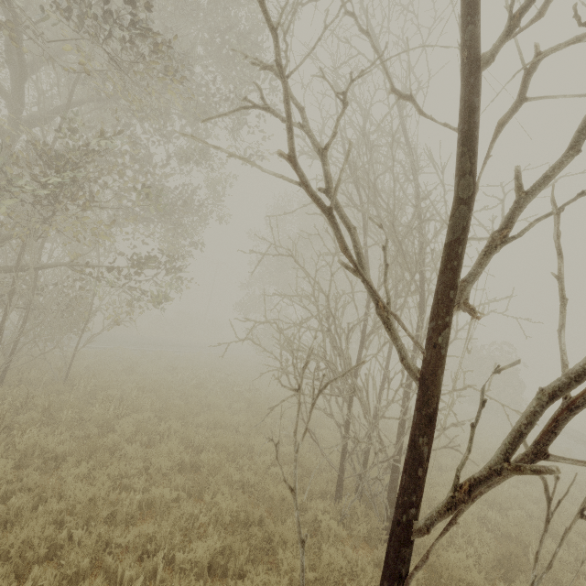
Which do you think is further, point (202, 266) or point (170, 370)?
point (202, 266)

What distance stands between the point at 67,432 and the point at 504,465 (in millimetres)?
8287

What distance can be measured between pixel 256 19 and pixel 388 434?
15.3 meters

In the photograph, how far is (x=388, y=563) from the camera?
1.70m

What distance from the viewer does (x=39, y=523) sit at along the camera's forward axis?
385cm

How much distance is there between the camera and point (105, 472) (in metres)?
5.20

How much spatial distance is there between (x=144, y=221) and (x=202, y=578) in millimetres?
10637

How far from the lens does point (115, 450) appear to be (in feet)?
22.1

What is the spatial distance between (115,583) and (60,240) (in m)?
9.68

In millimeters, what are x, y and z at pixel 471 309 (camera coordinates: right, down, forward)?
(1079, 97, 1774)

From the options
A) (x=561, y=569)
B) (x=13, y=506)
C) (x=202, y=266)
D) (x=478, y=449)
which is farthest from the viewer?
(x=202, y=266)

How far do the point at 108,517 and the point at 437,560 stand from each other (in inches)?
204

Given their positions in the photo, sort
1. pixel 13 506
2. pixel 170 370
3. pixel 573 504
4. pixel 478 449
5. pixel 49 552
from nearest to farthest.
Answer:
pixel 49 552
pixel 13 506
pixel 573 504
pixel 478 449
pixel 170 370

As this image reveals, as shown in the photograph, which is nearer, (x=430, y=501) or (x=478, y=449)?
(x=430, y=501)

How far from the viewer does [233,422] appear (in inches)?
355

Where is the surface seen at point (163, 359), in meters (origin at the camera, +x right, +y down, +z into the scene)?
(-7.48, 3.83, 16.91)

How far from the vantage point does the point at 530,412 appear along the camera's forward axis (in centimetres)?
124

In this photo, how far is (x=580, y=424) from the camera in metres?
28.5

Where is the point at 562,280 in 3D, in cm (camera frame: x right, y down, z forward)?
(134, -6, 146)

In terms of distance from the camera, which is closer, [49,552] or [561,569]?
[49,552]

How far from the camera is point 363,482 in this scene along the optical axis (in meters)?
5.24

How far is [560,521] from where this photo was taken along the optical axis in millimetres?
7262
